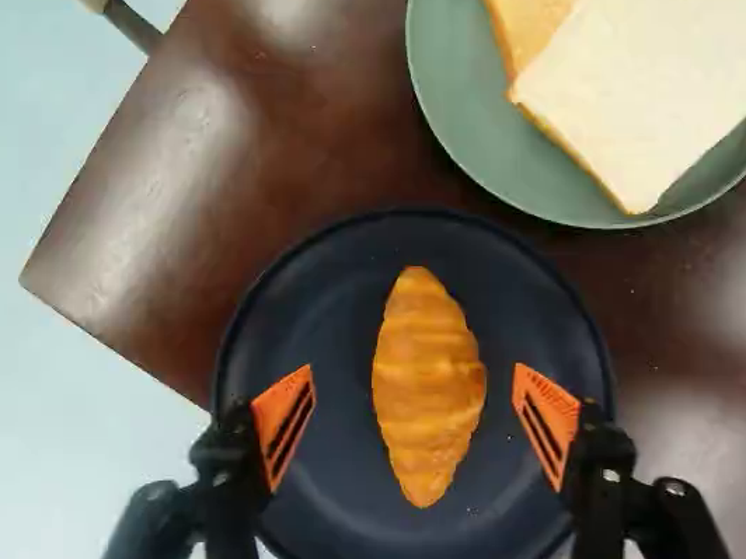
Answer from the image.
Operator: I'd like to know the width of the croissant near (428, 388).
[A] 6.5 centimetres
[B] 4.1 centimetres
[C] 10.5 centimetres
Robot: [A] 6.5 centimetres
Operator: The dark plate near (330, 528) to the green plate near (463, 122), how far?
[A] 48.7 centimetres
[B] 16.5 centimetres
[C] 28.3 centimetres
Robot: [C] 28.3 centimetres
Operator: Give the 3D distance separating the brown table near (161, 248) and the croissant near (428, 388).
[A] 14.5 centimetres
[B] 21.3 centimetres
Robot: [B] 21.3 centimetres
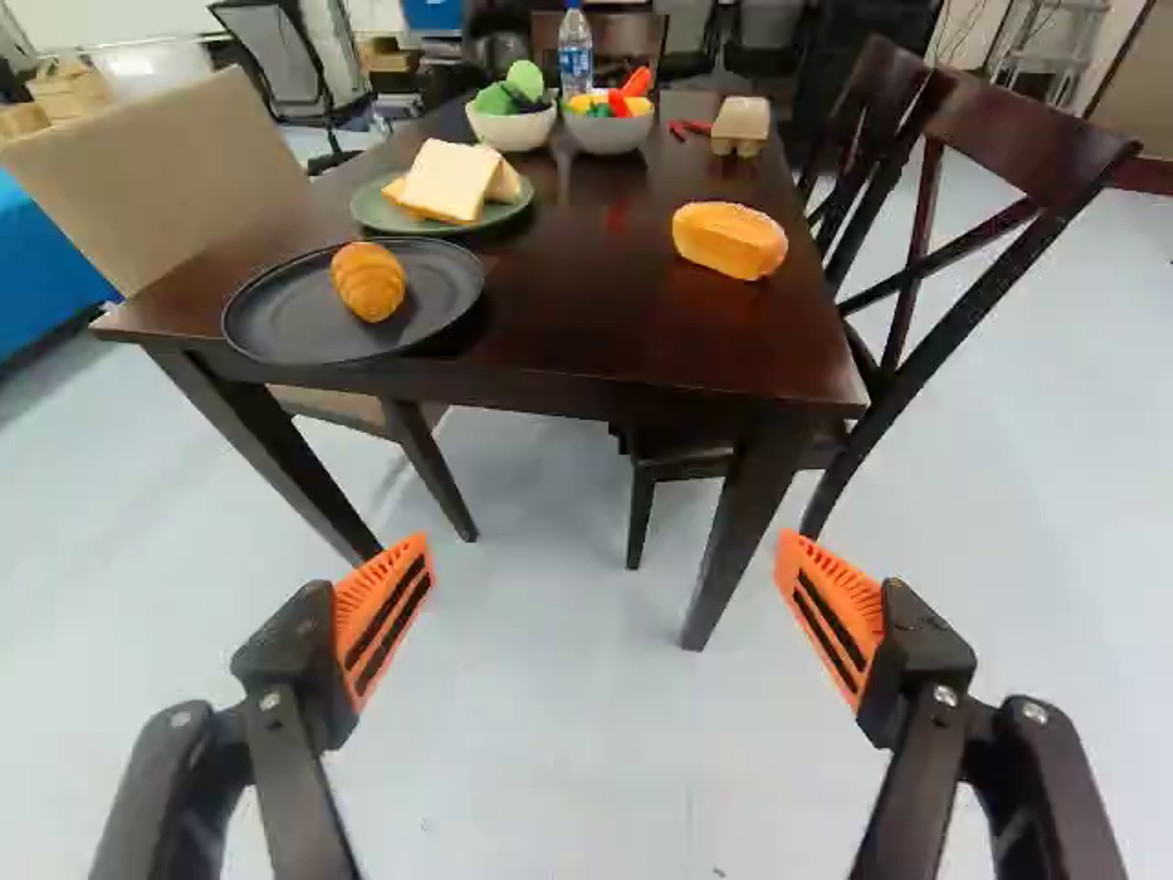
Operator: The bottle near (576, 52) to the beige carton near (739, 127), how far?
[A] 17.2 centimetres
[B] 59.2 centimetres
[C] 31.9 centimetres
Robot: [C] 31.9 centimetres
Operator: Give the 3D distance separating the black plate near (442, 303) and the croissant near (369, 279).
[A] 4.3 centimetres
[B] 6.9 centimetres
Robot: [B] 6.9 centimetres
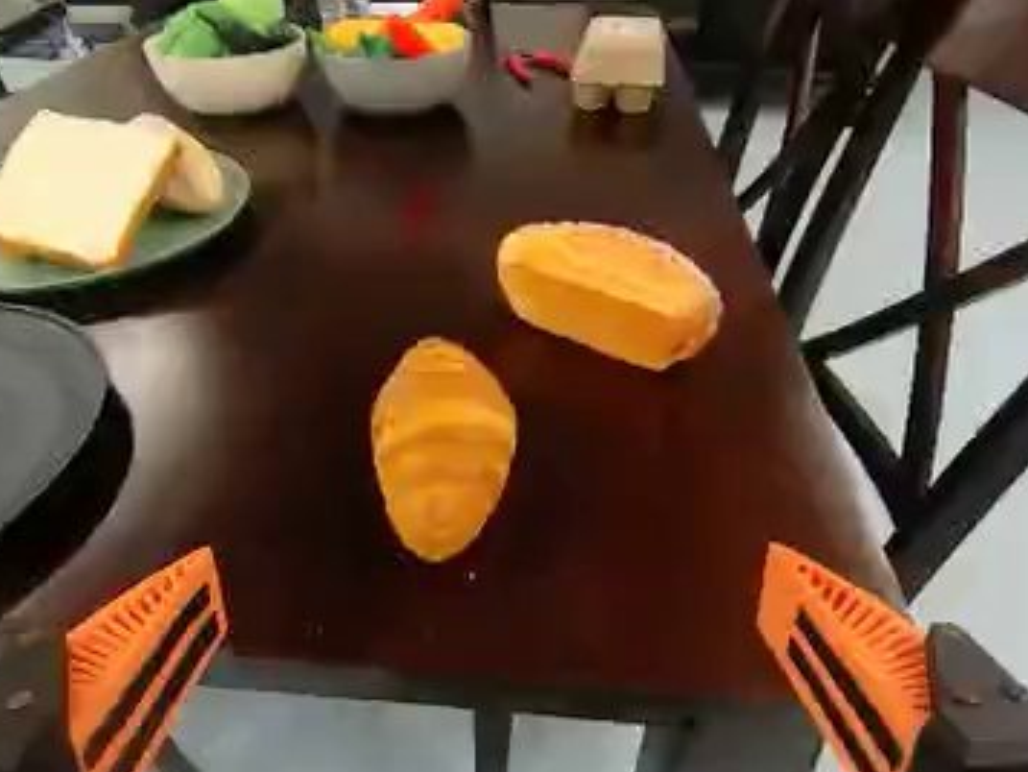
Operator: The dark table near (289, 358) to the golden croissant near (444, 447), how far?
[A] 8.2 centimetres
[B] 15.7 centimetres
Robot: [B] 15.7 centimetres
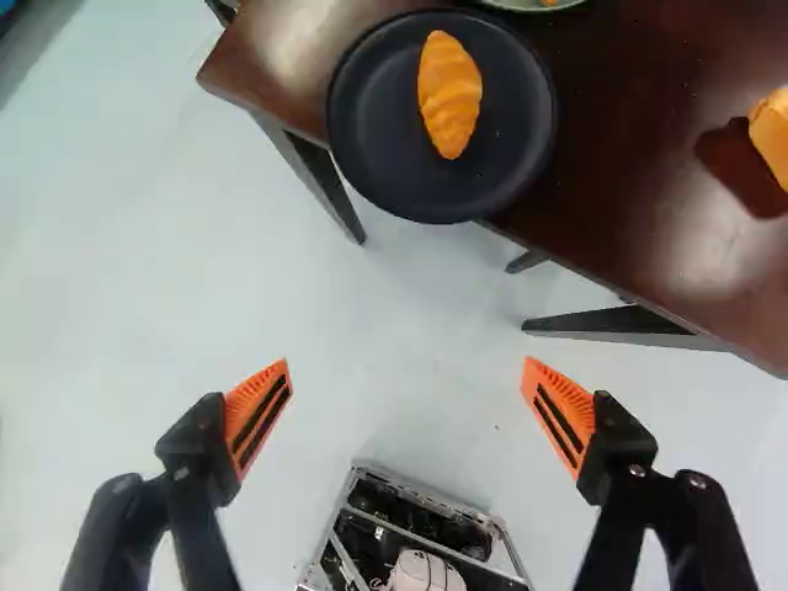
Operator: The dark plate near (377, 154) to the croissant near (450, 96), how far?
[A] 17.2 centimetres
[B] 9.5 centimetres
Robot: [B] 9.5 centimetres
